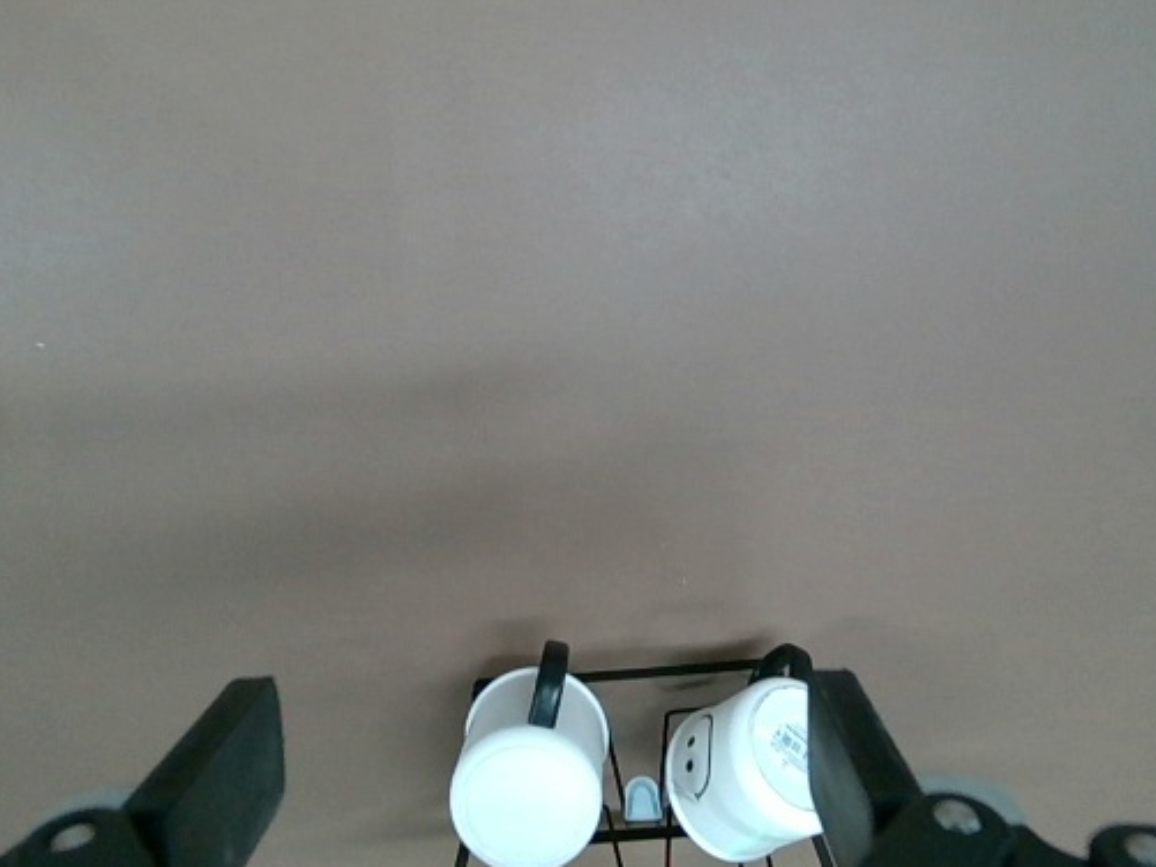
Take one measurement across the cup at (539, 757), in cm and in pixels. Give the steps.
True size ≈ 8.2 cm
Endpoints: (462, 749), (602, 765)
Size in pixels = √((602 - 462)² + (765 - 749)²) = 141 px
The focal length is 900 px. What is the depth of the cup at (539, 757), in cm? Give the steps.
Distance = focal length × true size / size in pixels = 900 × 8.2 / 141 = 52.3 cm
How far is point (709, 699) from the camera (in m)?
0.651
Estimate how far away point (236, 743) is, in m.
0.131
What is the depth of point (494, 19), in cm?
58.4
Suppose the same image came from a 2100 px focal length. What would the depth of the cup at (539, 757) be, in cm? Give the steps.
Distance = focal length × true size / size in pixels = 2100 × 8.2 / 141 = 122.1 cm
